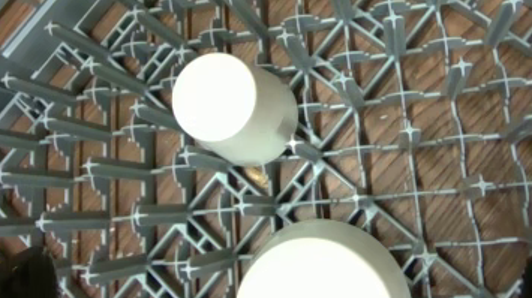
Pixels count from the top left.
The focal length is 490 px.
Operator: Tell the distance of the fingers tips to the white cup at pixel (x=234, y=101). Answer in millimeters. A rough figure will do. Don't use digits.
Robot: Two hundred fourteen millimetres.
